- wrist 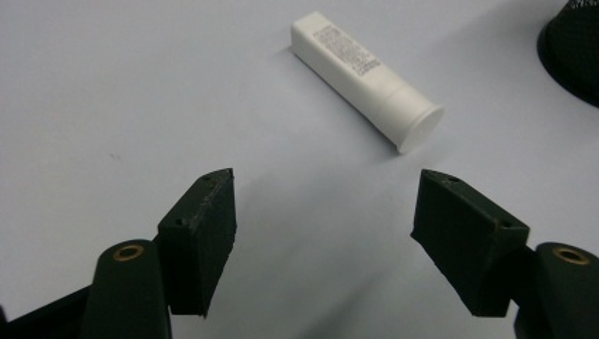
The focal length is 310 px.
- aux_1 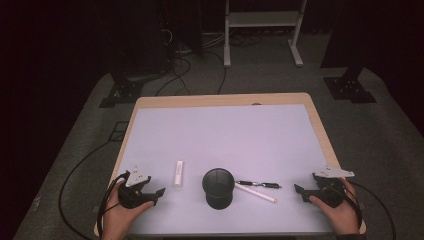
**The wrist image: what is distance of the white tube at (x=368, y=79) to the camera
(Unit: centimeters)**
Looks like 14.3 cm.

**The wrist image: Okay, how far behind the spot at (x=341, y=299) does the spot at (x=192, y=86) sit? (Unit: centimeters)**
Looks like 5.3 cm.

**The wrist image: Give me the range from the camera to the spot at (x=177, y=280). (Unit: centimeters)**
Estimated at 6.8 cm.

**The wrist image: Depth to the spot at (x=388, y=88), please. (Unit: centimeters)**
Its depth is about 13.9 cm.

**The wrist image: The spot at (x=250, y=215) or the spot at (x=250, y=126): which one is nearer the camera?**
The spot at (x=250, y=215) sits closer.

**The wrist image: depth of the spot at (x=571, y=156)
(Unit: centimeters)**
Roughly 14.8 cm from the viewpoint.

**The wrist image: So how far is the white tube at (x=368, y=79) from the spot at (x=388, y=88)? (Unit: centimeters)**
It's about 1.0 cm.

